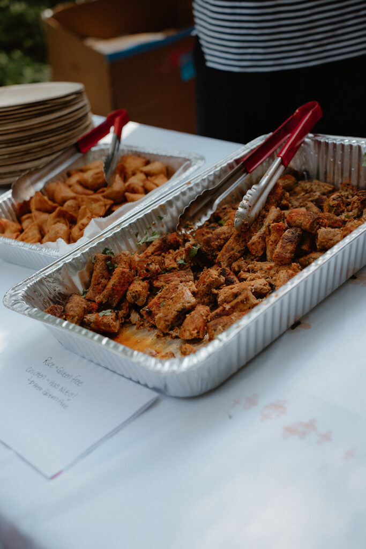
Q1. So is the seasoned meat chunk at (163, 298) further from the camera than 34 centimeters, would you say?
A1. yes

Q2. Estimate how far from the lens the tong handle at (282, 134) is. Use centimeters.
A2. 90.8

Q3. Say the depth of point (336, 115). Use centimeters.
A3. 107.7

Q4. i need the depth for the metal tongs at (250, 164)
Use centimeters.
A4. 88.2

Q5. At what distance from the camera does point (344, 206) appear? Use centimeters.
A5. 83.0

Q6. I want to know how far point (116, 434) is from the camera. Use centimeters.
A6. 65.4

